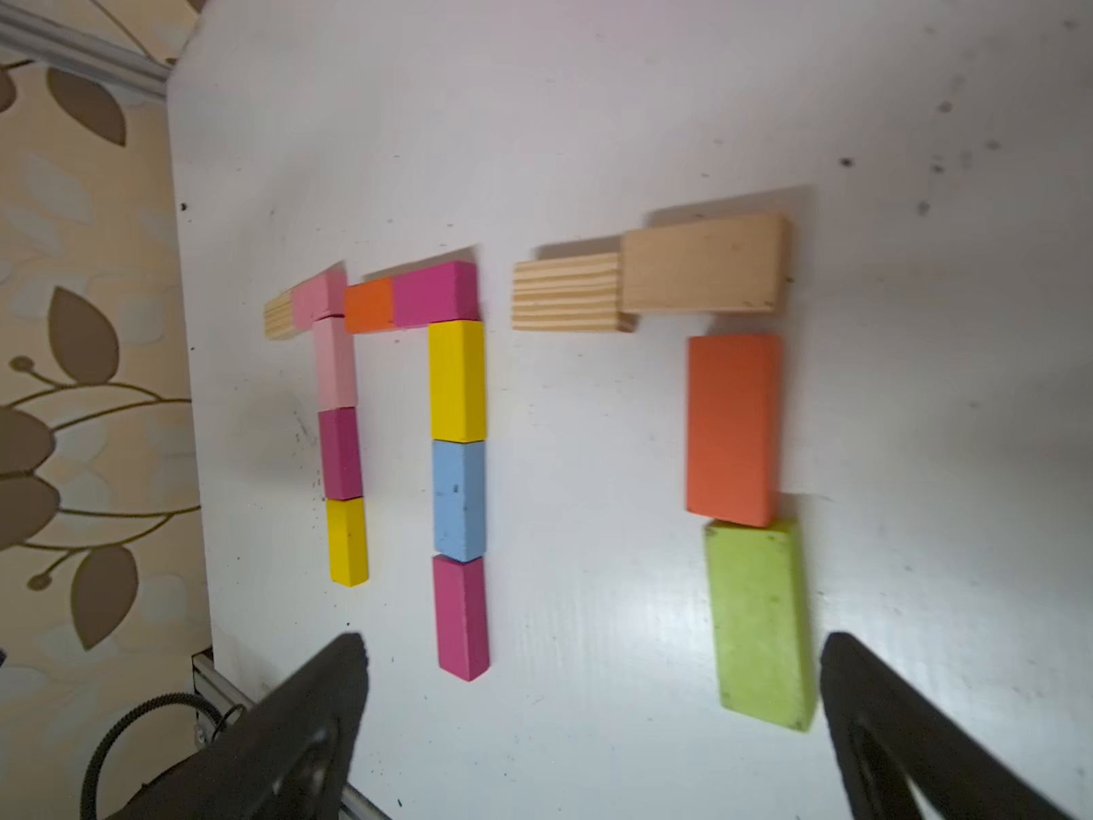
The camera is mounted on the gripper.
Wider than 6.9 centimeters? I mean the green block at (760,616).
no
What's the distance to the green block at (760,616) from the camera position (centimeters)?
15.5 centimeters
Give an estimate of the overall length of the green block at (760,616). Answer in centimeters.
6.3 centimeters
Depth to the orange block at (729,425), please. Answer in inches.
6.2 inches
